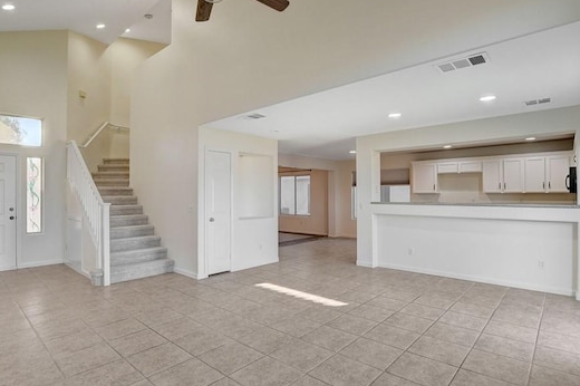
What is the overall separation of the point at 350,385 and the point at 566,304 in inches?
139

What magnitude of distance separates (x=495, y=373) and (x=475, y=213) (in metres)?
3.08

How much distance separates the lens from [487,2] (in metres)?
2.65

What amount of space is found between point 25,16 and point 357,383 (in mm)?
7605

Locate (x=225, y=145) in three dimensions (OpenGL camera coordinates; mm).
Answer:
(-1164, 855, -5924)

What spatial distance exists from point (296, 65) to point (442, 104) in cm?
193

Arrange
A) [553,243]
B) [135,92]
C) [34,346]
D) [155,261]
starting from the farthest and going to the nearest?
1. [135,92]
2. [155,261]
3. [553,243]
4. [34,346]

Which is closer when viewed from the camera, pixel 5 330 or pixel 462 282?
pixel 5 330

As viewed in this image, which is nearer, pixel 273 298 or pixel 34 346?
pixel 34 346

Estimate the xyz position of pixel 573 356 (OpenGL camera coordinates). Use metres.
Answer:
(2.43, -1.40, -2.95)

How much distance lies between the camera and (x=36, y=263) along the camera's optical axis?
6267 mm

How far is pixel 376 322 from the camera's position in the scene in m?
3.63

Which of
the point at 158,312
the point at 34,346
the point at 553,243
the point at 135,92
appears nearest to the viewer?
the point at 34,346

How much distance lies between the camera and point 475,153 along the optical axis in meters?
7.35

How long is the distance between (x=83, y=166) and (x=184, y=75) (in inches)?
94.8

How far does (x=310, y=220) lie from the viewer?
1158 centimetres

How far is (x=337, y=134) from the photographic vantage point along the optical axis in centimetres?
639

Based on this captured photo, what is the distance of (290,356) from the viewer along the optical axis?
2876 mm

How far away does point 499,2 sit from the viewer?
2597mm

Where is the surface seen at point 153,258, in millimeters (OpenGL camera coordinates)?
(-2465, -1174, -5883)

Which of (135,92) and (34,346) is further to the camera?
(135,92)

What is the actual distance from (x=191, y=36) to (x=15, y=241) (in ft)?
16.6

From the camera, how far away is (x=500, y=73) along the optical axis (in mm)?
3234
